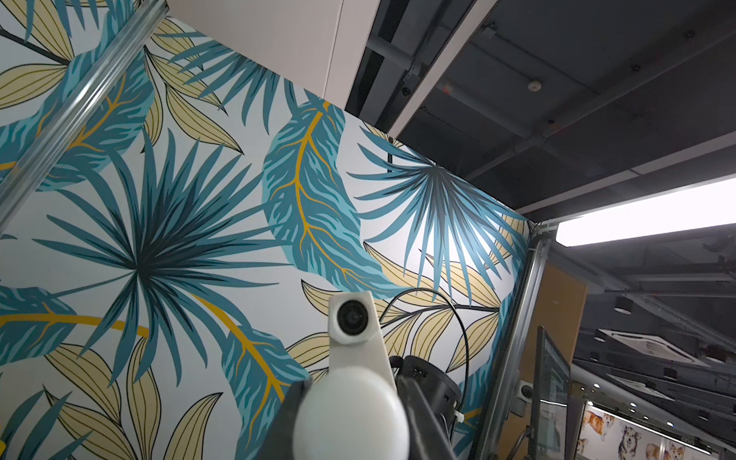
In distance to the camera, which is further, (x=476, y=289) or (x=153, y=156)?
(x=476, y=289)

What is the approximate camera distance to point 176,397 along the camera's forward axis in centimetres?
61.4

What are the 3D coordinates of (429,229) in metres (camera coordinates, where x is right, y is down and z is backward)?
(0.140, -0.005, -0.782)

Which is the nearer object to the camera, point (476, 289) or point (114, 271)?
point (114, 271)

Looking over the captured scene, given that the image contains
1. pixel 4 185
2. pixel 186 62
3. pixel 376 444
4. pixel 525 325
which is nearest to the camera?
pixel 376 444

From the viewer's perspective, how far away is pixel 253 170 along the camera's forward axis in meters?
0.697

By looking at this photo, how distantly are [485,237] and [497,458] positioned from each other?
42.8 centimetres

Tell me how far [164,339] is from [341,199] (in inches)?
16.78

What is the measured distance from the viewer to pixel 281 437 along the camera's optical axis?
75 mm

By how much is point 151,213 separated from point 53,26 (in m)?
0.336

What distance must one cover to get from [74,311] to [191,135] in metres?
0.373

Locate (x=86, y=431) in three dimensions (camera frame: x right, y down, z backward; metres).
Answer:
(-0.486, 0.322, -0.575)

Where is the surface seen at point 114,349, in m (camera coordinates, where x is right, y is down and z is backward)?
(-0.461, 0.201, -0.599)

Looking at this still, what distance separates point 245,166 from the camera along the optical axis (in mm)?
694

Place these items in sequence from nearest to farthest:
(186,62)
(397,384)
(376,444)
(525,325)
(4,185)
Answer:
(376,444)
(397,384)
(4,185)
(186,62)
(525,325)

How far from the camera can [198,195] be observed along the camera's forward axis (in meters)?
0.664

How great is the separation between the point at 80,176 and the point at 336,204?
0.506 meters

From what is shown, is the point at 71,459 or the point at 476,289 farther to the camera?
the point at 476,289

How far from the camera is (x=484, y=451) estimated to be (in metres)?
0.721

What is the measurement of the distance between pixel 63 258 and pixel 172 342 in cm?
24.9

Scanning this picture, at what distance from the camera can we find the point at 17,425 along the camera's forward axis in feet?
1.811

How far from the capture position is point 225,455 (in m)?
0.625

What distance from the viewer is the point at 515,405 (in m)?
0.755
